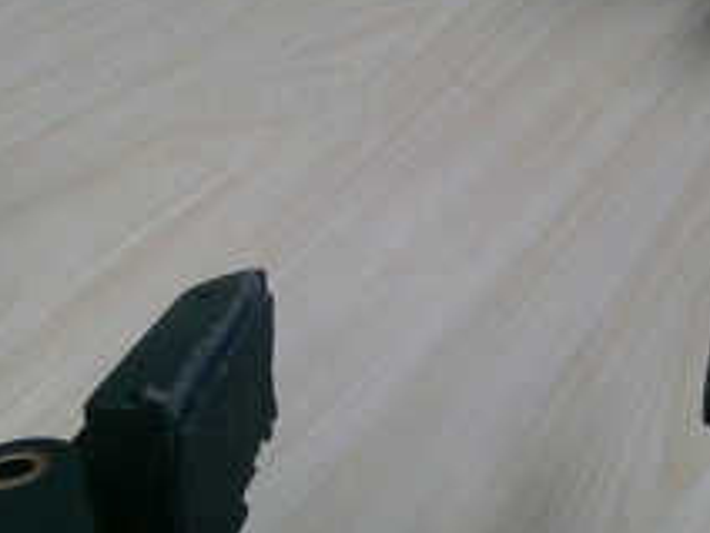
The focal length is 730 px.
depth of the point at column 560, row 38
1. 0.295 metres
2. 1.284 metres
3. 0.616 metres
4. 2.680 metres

1

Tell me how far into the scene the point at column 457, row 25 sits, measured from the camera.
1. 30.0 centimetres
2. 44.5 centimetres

1

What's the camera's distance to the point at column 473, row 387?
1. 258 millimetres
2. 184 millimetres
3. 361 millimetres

2

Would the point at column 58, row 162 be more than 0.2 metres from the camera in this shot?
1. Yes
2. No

1

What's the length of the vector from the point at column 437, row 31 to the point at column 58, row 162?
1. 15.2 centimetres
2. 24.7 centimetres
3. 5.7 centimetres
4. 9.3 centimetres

1

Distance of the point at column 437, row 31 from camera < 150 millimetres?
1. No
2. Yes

1

